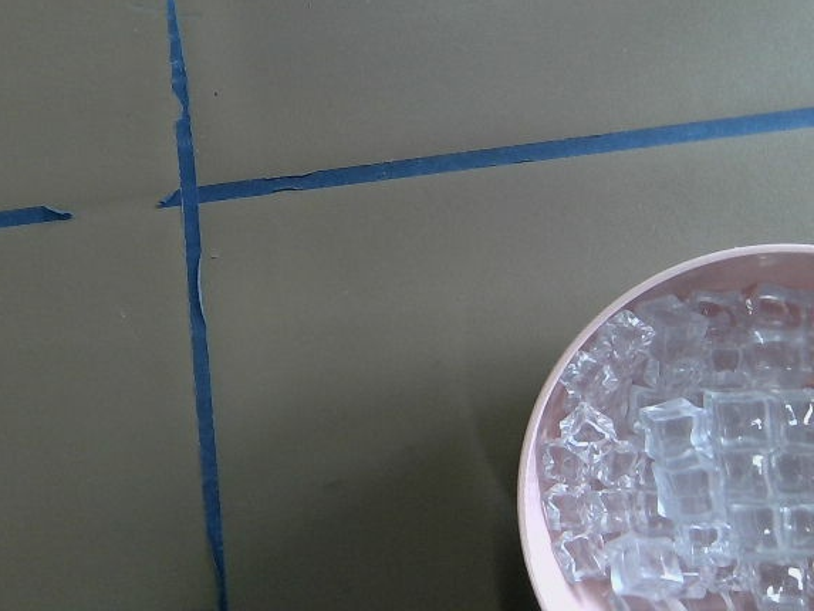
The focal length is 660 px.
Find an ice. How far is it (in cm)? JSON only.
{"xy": [645, 569], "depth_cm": 29.5}
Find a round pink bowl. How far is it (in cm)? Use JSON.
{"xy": [780, 263], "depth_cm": 26.8}
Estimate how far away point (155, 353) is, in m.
0.39
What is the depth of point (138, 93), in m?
0.39
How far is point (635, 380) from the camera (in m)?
0.30
